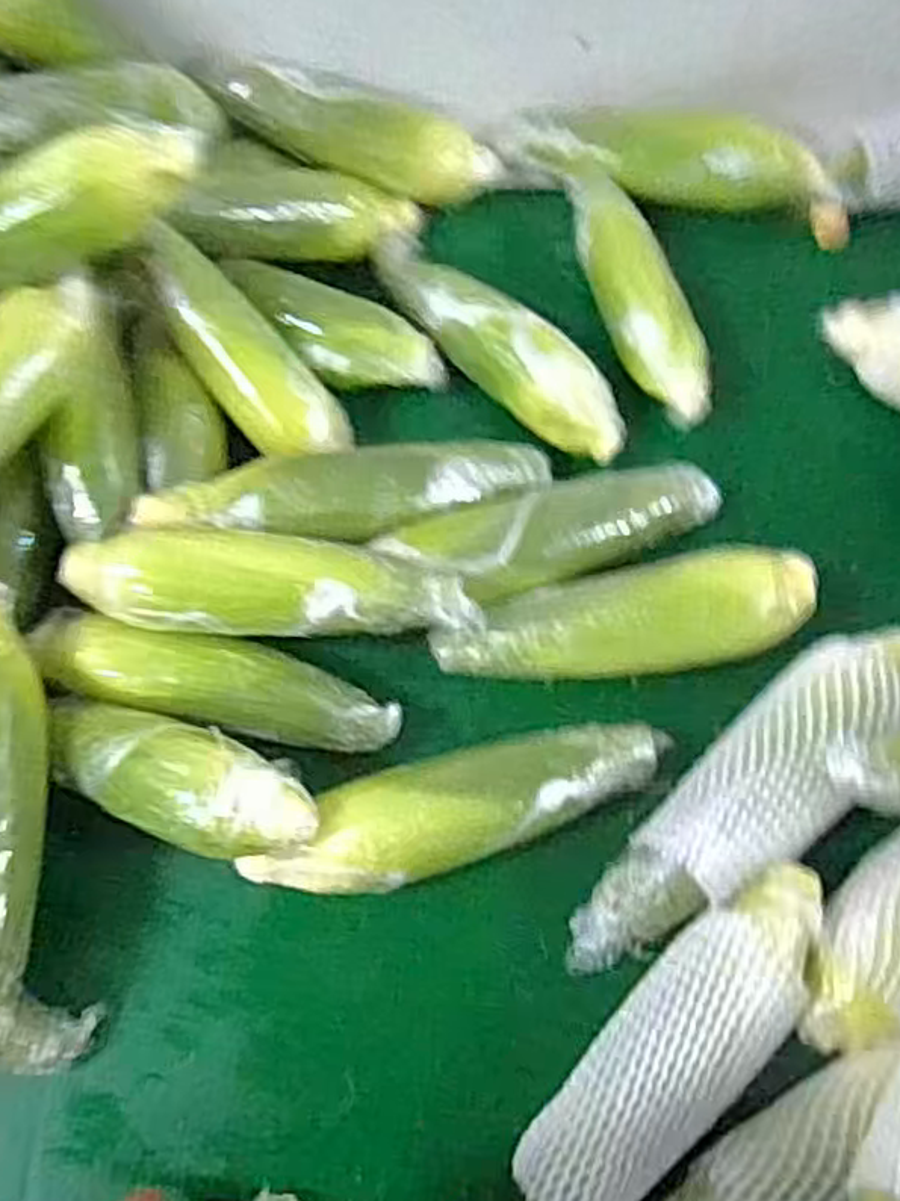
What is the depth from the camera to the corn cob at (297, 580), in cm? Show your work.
Edges: (57, 574), (478, 607)
Physical span across the line of sight ≈ 25.4 cm
Apparent span = √((478 - 57)² + (607 - 574)²) = 422 px
Focal length ≈ 1010 px
Depth = focal length · physical span / apparent span = 1010 · 25.4 / 422 = 60.8 cm
